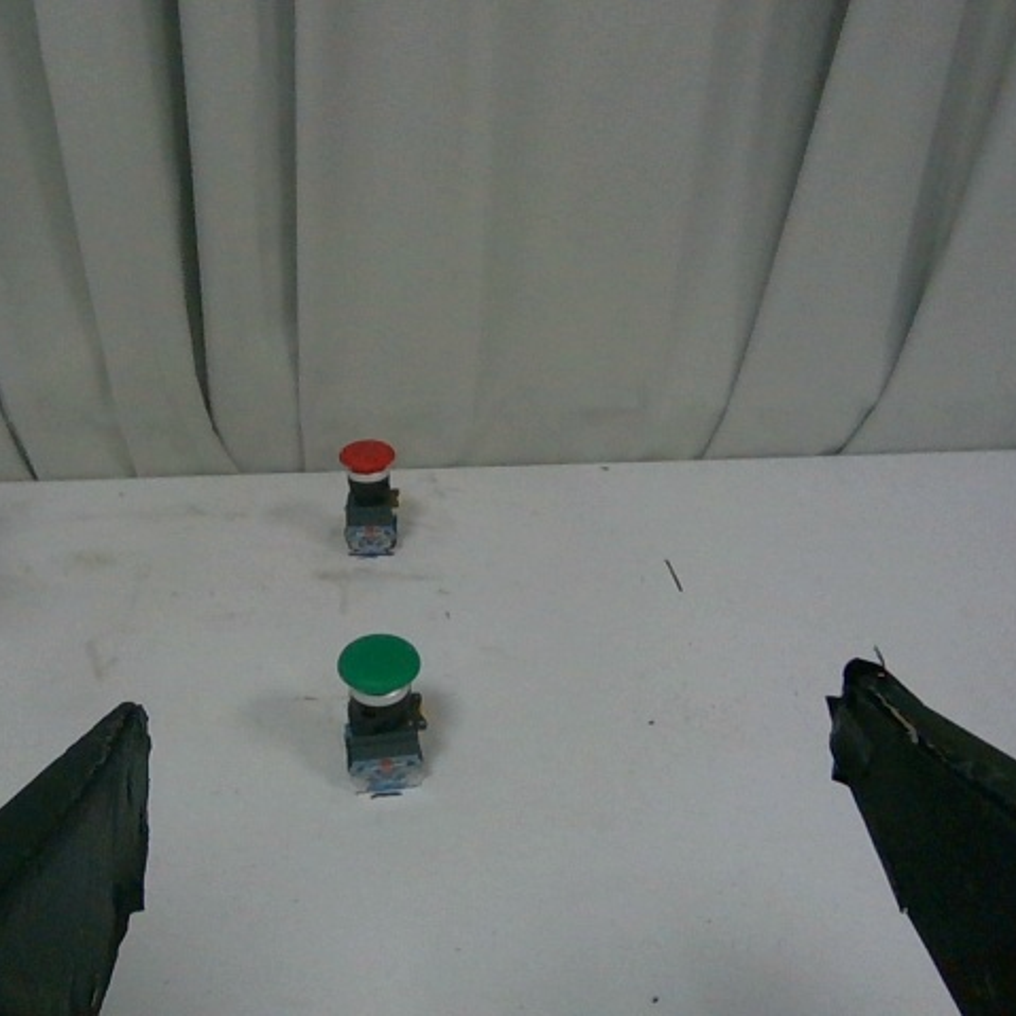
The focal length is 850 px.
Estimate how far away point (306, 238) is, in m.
0.579
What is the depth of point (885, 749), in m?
0.092
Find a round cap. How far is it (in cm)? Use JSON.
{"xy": [370, 454], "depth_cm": 57.4}
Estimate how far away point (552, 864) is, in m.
0.384
